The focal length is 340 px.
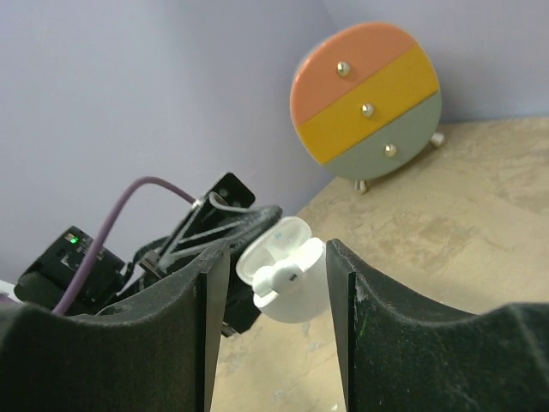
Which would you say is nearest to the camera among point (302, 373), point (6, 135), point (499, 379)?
point (499, 379)

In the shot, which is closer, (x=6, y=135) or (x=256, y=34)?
(x=6, y=135)

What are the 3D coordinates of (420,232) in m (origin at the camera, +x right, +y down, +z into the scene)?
(0.189, 0.029, 0.453)

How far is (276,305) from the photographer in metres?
0.170

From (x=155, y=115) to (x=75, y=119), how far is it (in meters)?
0.138

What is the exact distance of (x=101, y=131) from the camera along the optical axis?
24.37 inches

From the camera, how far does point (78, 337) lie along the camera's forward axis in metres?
0.044

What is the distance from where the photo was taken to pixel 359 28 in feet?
1.606

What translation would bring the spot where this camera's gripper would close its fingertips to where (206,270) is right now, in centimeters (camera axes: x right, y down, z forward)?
(-2.2, 0.3, -4.5)

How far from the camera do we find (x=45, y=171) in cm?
59.9

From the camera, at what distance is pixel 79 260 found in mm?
253

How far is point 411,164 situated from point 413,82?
14.3 centimetres

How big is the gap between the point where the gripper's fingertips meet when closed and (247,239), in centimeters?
4.0

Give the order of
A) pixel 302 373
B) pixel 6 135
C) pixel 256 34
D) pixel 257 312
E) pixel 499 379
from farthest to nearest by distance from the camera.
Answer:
pixel 256 34 > pixel 6 135 > pixel 302 373 > pixel 257 312 > pixel 499 379

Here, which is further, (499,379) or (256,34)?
(256,34)

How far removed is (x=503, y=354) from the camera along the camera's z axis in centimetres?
3.7

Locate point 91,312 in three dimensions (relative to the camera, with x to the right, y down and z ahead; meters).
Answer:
(-0.144, 0.078, 0.254)

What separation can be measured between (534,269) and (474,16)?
382 mm

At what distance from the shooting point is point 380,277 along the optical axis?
0.322ft

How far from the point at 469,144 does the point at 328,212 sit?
0.267 metres

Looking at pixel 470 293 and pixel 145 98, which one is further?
pixel 145 98

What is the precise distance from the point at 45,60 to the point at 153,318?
27.10 inches

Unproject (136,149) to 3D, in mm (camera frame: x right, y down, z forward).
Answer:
(-276, -117, 645)

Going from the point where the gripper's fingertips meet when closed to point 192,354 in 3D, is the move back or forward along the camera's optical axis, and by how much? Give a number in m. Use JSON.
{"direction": "back", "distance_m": 0.063}

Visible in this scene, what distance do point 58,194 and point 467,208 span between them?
675 mm

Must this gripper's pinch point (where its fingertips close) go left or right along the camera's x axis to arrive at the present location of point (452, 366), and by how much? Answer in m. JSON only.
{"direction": "right", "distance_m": 0.026}

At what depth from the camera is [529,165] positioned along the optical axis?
1.383 feet
